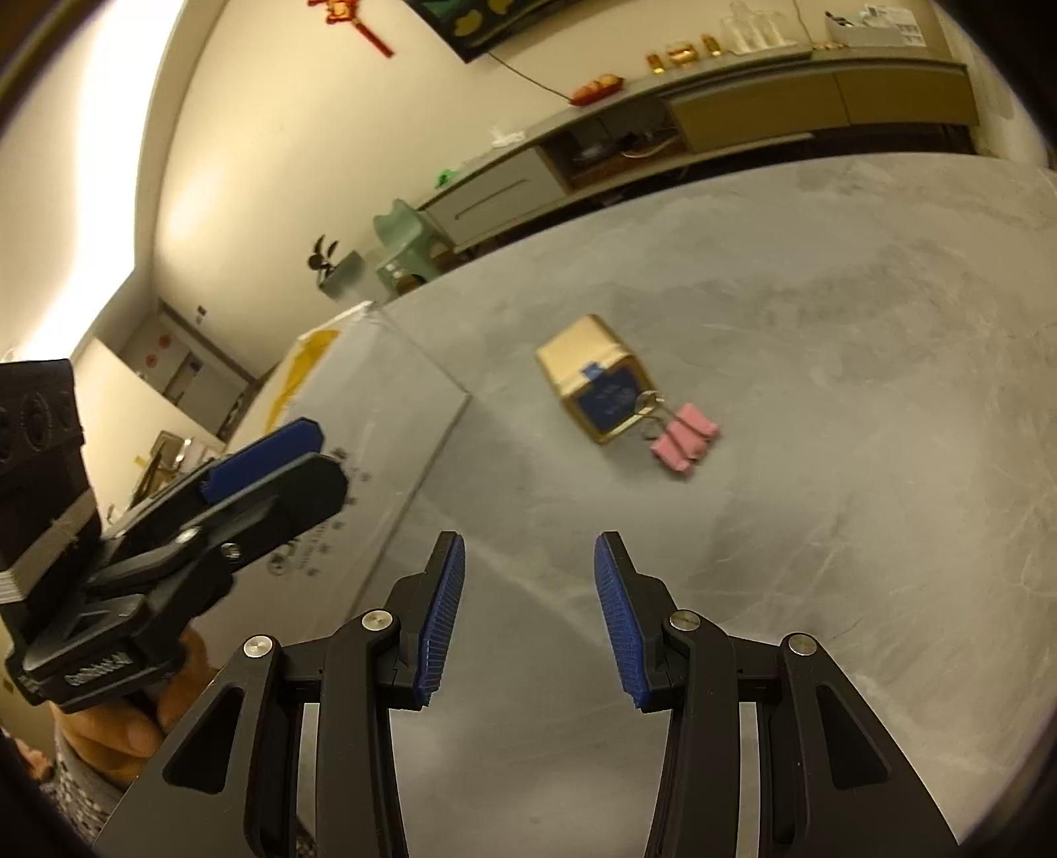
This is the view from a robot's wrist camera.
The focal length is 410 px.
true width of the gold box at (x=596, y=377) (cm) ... 4.4
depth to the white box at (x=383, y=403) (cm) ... 29.1
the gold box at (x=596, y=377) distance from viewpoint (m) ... 0.202
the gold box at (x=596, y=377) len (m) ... 0.067
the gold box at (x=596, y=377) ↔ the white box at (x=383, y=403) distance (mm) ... 167
